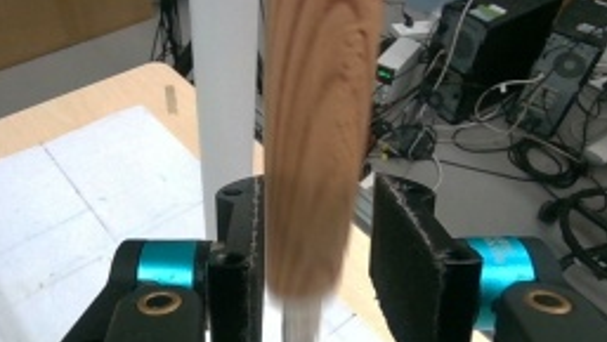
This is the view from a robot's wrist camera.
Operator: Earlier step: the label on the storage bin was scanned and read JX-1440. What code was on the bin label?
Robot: The bin label read JX-1440.
Operator: From where this photo was taken, how far away is the wooden handle at (327, 95)? Tell me briefly.
Robot: Estimated at 10 centimeters.
Operator: Along the viewing direction, how far away is the point at (24, 156)? Tell me briefly.
Robot: Approximately 57 centimeters.
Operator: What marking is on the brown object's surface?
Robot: It has a dark, wavy wood grain pattern.
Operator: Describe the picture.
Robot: A brown wood-grain object stands between two black gripper fingers, with a light table on the left and computers and tangled cables on the floor behind.
Operator: Distance, the wooden handle at (327, 95) to the point at (565, 215)? Tell me briefly.
Robot: About 134 centimeters, straight-line.
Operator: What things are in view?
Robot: Gripper fingers, wood-grain object, white post, table, computers, cables
Operator: Please tell me the depth of the point at (149, 267) as seen from the camera. Tell me briefly.
Robot: The camera is 8 centimeters from the point at (149, 267).
